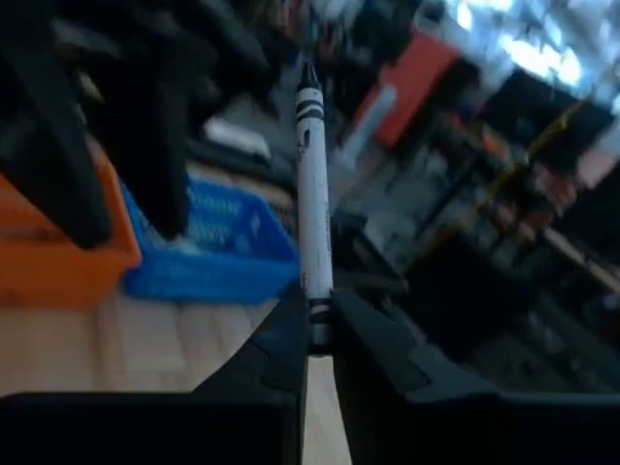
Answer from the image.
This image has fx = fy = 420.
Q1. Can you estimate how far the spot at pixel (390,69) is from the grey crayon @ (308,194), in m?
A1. The distance is about 4.84m.

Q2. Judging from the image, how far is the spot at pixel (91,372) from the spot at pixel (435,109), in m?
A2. approx 4.63m

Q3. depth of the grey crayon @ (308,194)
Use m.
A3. That's 0.11m.

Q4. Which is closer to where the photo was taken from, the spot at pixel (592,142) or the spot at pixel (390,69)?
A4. The spot at pixel (592,142) is the nearer one.

